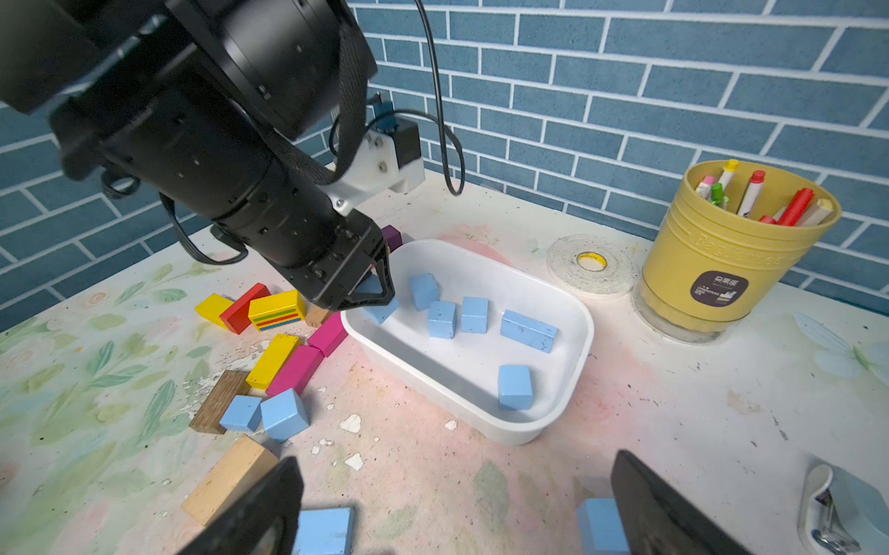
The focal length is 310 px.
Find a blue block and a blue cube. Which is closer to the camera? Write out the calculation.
Blue block: pixel (520, 328), depth ≈ 36.0 cm
Blue cube: pixel (514, 380), depth ≈ 31.0 cm
Comparison: 31.0 < 36.0
Answer: blue cube
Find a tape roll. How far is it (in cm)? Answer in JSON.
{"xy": [579, 251], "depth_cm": 48.3}
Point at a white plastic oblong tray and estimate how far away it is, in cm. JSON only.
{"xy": [452, 368], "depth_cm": 35.7}
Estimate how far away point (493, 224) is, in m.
0.55
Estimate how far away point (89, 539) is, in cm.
26.2
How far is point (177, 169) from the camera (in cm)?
14.2
